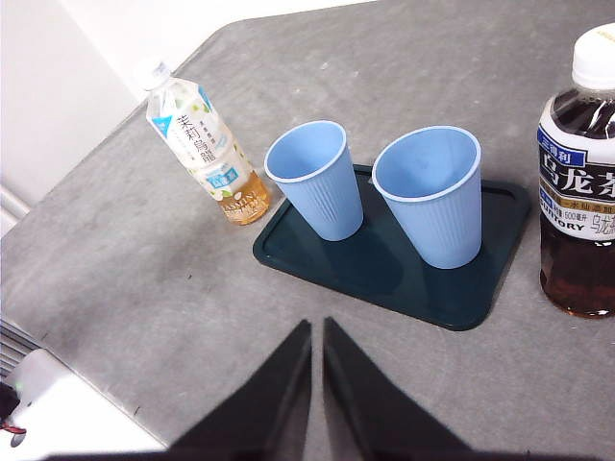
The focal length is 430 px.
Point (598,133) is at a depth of 0.210 meters.
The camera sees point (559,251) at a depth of 0.286 meters.
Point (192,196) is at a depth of 0.631 meters.
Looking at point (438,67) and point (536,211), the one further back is point (438,67).
